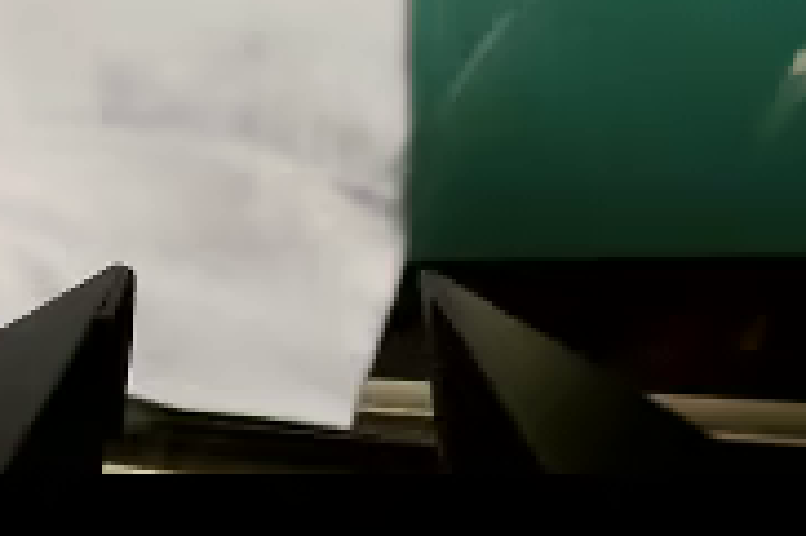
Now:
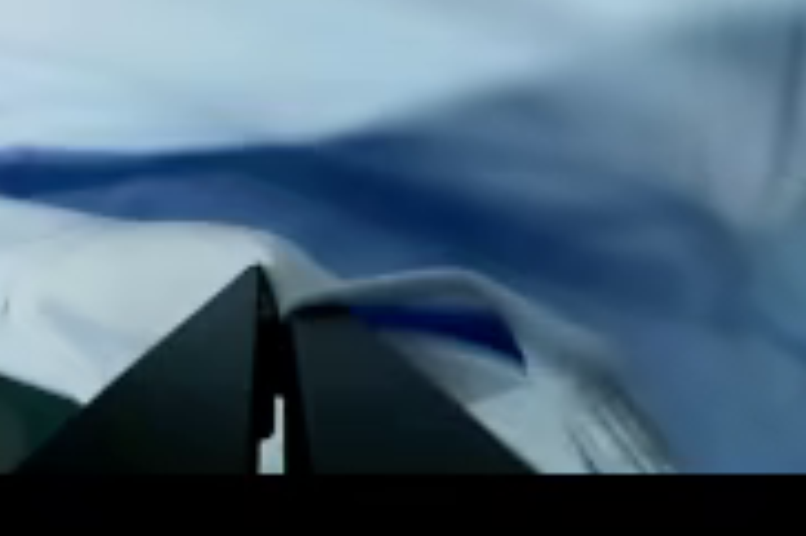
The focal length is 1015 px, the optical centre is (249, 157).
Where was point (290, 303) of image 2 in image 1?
on the gripper
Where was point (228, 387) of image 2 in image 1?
on the gripper
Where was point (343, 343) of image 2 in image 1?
on the gripper
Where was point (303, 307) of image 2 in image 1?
on the gripper
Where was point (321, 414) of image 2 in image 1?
on the gripper
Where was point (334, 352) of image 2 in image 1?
on the gripper
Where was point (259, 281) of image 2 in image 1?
on the gripper
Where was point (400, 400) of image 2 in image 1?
on the gripper
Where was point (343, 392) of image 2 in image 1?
on the gripper
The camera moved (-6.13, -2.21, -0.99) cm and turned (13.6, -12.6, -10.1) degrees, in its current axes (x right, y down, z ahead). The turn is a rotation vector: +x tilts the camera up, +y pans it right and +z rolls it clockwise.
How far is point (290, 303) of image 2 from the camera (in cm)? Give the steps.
Match in image 1: it moves with the camera, so can't triangulate
Depth ≈ 14.7 cm
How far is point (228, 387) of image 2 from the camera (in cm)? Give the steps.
Match in image 1: it moves with the camera, so can't triangulate
Depth ≈ 12.1 cm
